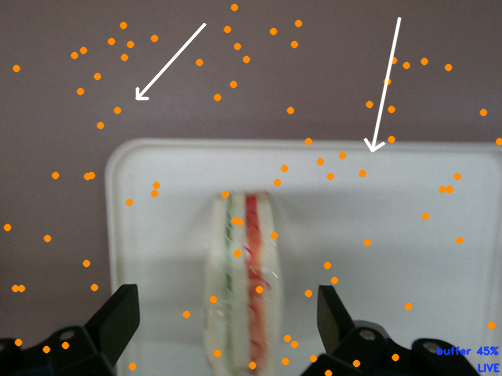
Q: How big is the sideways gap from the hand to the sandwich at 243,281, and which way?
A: 0.2 inches right
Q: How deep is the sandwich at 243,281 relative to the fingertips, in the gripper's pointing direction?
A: 1.5 inches
